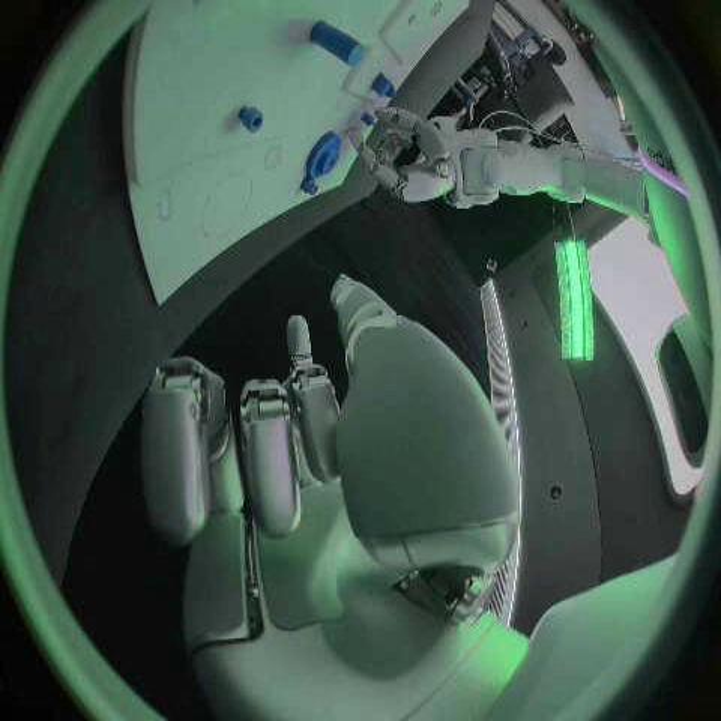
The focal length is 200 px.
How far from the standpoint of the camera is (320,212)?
0.436 meters

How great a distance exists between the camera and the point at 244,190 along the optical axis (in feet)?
0.532

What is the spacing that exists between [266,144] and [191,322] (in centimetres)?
21.6

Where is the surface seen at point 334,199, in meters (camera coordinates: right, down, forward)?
(-0.057, -0.322, 0.445)

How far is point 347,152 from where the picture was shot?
0.968 ft

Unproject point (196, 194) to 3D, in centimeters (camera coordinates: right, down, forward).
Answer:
(-13.0, -10.7, 11.1)

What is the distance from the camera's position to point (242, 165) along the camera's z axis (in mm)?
136

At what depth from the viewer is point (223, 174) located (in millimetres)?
124

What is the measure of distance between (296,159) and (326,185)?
0.156 meters

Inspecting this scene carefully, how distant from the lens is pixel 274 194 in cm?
21.5

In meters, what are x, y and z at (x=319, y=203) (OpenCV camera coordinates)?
(-0.083, -0.272, 0.388)

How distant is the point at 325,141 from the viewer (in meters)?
0.206

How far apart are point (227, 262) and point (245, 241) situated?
37mm

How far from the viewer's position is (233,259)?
0.839ft

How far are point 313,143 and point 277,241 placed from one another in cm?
17.8

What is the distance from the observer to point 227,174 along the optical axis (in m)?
0.129
